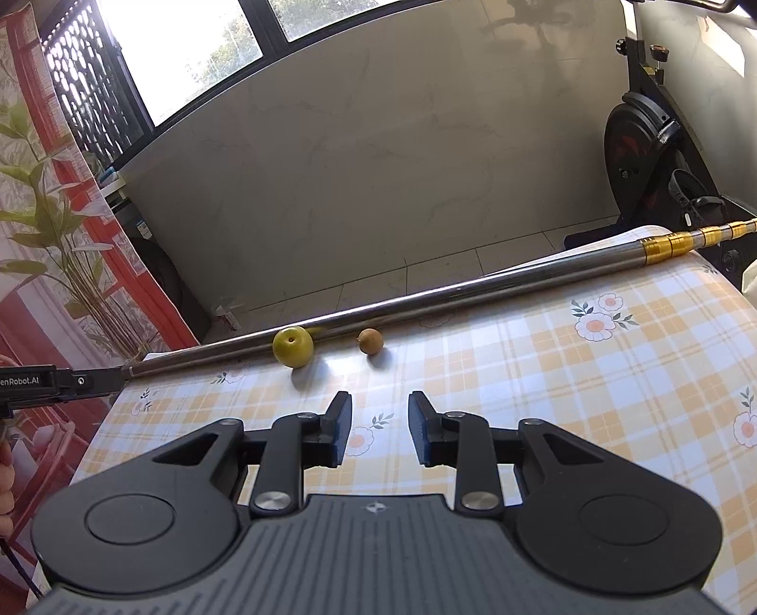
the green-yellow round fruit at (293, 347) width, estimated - 5 centimetres
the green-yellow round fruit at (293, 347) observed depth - 38 centimetres
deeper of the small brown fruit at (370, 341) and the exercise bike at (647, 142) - the exercise bike
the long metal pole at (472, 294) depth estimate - 36 centimetres
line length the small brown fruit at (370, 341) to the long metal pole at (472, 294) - 12 centimetres
